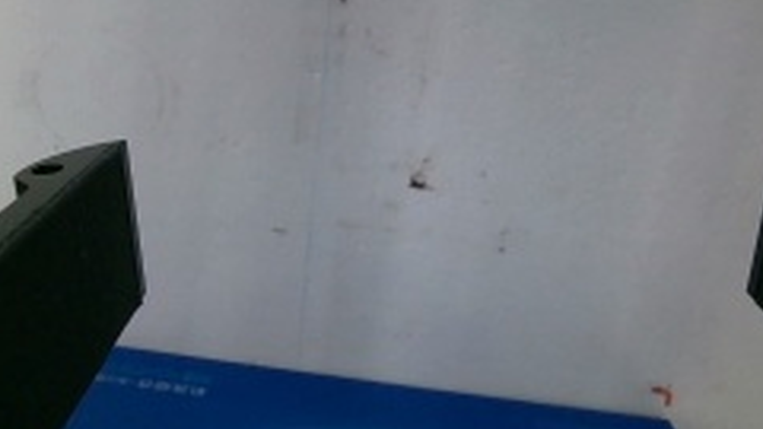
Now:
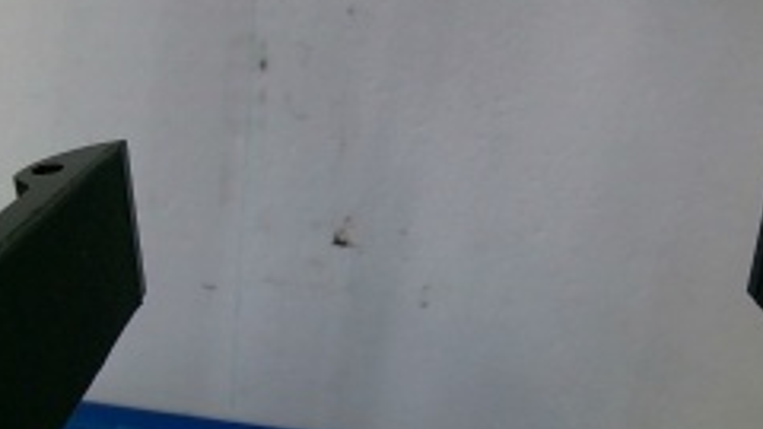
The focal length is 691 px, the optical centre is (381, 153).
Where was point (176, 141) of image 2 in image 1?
[250, 77]
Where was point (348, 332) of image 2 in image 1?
[422, 278]
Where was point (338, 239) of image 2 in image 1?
[415, 182]
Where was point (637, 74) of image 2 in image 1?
[728, 12]
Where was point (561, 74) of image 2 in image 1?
[650, 11]
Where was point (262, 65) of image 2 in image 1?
out of view
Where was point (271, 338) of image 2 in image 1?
[343, 284]
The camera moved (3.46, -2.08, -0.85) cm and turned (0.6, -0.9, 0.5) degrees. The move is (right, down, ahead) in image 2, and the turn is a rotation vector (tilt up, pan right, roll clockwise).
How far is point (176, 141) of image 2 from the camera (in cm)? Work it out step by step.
Match in image 1: (250, 77)
Lens distortion: small
Without the rotation = (250, 77) rotated by (-0.6, 0.9, -0.5) degrees = (261, 86)
Disparity in x = 261 - 176 = 85 px
Pixels from centre = 261 - 381 = -120 px
Depth = (focal length × move right - pixels from centre × move ahead) / disparity = (691 × 3.46 - (-120) × (-0.85)) / 85 = (2390.86 - 102) / 85 = 2288.86 / 85 = 26.9 cm
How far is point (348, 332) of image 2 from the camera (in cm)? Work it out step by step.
Match in image 1: (422, 278)
Lens distortion: small
Without the rotation = (422, 278) rotated by (-0.6, 0.9, -0.5) degrees = (434, 285)
Disparity in x = 434 - 348 = 86 px
Pixels from centre = 434 - 381 = 53 px
Depth = (focal length × move right - pixels from centre × move ahead) / disparity = (691 × 3.46 - 53 × (-0.85)) / 86 = (2390.86 - (-45.05)) / 86 = 2435.91 / 86 = 28.3 cm
